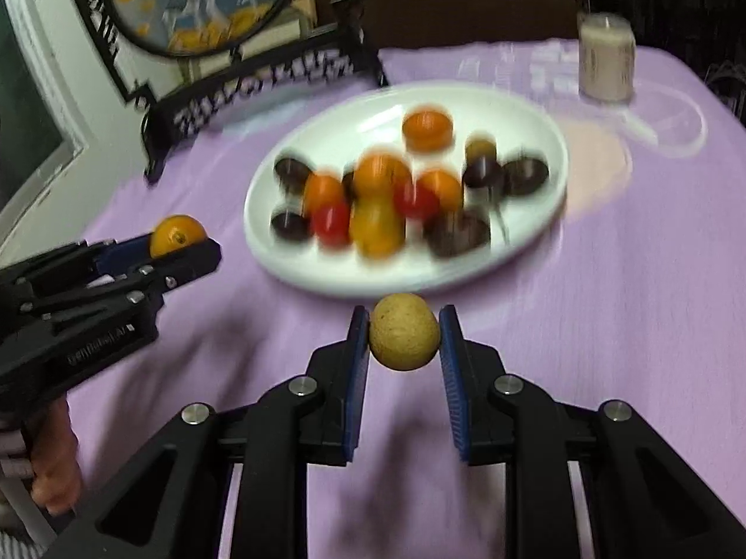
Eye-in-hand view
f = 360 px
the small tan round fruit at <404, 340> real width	2cm
